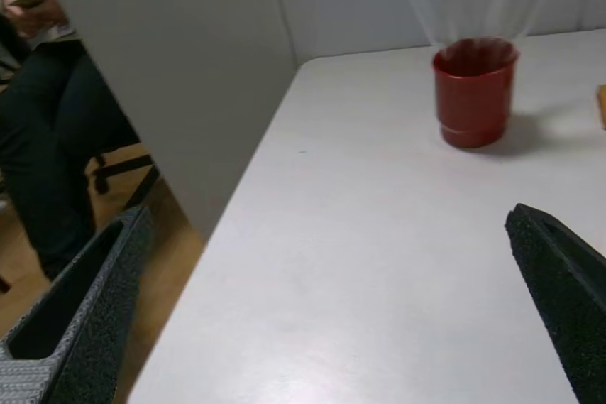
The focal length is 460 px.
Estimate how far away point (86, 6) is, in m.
0.81
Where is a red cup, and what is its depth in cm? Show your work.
Position in the image: (460, 87)
Edges: (475, 39), (475, 147)
Size in the image = 147 - 39 = 108 px
Physical size ≈ 11.1 cm
Distance = focal length × physical size / size in the image = 460 × 11.1 / 108 = 47.3 cm
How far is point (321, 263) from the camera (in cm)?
44.1
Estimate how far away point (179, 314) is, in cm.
44.5
